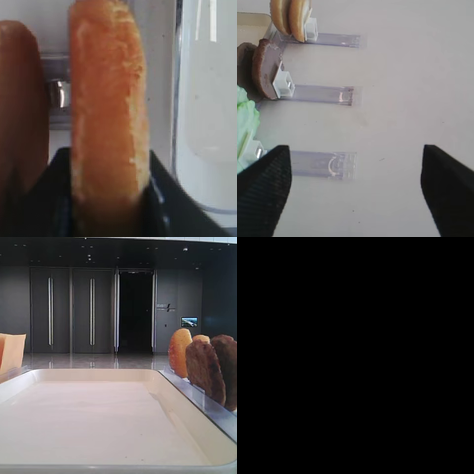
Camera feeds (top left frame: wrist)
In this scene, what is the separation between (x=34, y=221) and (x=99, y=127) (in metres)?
0.022

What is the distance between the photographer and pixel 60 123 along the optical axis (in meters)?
0.185

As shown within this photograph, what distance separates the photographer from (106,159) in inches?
3.35

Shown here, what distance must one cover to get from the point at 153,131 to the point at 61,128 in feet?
0.144

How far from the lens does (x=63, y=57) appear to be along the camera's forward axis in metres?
0.173

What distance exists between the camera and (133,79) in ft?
0.281

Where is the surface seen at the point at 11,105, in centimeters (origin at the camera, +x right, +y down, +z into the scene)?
(-3.0, -0.4, 11.2)

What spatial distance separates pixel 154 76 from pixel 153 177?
0.286 ft

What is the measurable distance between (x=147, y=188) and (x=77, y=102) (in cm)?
2.6

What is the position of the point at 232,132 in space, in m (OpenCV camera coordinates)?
(0.055, 0.007, 0.198)

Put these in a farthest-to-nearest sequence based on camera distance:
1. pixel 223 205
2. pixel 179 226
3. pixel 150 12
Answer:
pixel 223 205 → pixel 150 12 → pixel 179 226

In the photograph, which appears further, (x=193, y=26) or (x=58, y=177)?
(x=193, y=26)

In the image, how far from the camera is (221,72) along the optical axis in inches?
7.14

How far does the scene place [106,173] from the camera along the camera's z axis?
86 millimetres

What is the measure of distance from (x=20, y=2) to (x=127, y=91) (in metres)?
0.096

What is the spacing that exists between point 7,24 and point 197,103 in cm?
10.2

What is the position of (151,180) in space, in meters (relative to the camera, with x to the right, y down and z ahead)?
(0.008, 0.014, 0.098)

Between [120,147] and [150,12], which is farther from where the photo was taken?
[150,12]

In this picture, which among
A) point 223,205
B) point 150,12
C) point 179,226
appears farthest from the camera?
point 223,205

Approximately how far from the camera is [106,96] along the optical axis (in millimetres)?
84

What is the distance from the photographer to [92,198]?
0.087 meters

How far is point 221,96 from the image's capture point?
0.616 ft
